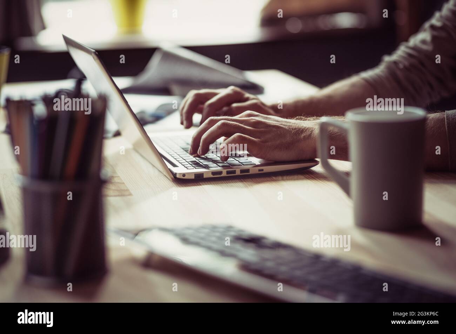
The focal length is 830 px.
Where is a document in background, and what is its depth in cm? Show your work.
Position in the image: (186, 73)
Endpoints: (123, 88), (261, 87)
Size in the image = sqrt((261 - 123)^2 + (88 - 87)^2) = 138 px
Actual size ≈ 27.8 cm
Depth = focal length * actual size / size in the image = 830 * 27.8 / 138 = 167.2 cm
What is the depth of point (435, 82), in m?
1.501
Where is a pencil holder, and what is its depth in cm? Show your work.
Position in the image: (64, 230)
Endpoints: (59, 181), (69, 282)
Size in the image = sqrt((69 - 59)^2 + (282 - 181)^2) = 101 px
Actual size ≈ 10.0 cm
Depth = focal length * actual size / size in the image = 830 * 10.0 / 101 = 82.2 cm
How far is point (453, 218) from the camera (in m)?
0.933
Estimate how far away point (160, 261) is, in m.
0.856
